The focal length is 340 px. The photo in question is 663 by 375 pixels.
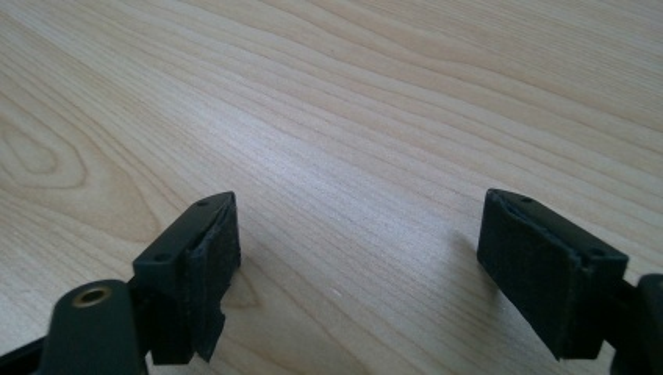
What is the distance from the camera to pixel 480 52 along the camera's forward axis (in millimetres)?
150

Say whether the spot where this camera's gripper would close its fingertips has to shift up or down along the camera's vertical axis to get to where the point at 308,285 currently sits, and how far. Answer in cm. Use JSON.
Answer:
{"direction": "down", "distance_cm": 2.2}

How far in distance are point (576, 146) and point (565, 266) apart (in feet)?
0.275

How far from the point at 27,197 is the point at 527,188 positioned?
0.171 meters

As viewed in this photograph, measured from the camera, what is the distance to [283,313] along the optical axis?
0.314 ft

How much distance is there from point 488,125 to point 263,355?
11.1 centimetres

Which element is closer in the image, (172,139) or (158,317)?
(158,317)

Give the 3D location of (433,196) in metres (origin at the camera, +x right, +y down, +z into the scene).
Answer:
(0.035, 0.003, 0.114)

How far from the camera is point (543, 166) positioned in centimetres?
12.0

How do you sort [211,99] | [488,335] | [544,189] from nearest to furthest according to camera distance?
1. [488,335]
2. [544,189]
3. [211,99]

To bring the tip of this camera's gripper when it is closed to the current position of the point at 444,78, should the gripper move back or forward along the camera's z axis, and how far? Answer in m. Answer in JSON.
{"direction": "forward", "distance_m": 0.029}

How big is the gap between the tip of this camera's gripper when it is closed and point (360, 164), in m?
0.017

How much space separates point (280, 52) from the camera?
150 millimetres

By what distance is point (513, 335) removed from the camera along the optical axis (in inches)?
3.65

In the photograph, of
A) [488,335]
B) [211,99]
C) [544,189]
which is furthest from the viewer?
[211,99]

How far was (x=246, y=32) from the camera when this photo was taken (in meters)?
0.157

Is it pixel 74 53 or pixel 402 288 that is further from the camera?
pixel 74 53

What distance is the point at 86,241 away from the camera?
107 mm

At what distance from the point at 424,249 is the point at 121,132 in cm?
11.8

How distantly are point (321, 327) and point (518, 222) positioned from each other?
0.187ft

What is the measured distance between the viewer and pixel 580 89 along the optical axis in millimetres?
138

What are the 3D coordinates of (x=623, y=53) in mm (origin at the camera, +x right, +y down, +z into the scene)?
(128, -59, 148)

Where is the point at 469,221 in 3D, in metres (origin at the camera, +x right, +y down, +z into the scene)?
(0.045, 0.011, 0.109)

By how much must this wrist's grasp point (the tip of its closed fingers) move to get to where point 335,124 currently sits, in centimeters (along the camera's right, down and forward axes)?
(-0.7, -3.0, 1.7)

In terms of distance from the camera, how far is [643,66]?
14.4 centimetres

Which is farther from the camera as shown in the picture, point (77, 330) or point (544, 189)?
point (544, 189)
